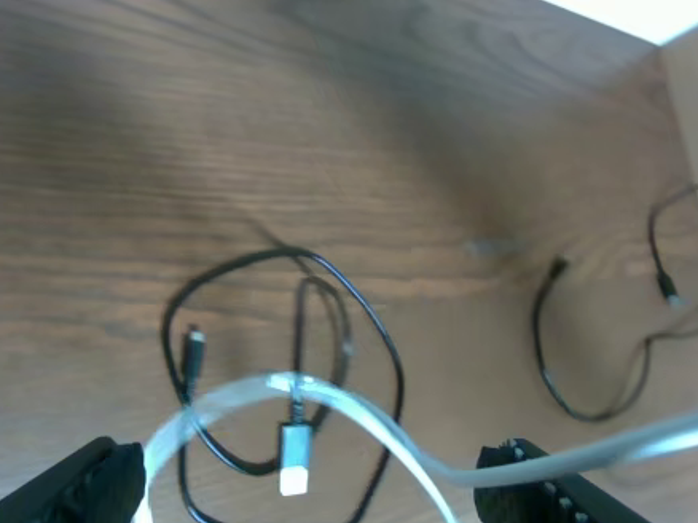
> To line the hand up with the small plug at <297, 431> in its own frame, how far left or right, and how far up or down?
Left by 1.0 centimeters; down by 16.0 centimeters.
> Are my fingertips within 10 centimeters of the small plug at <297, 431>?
No.
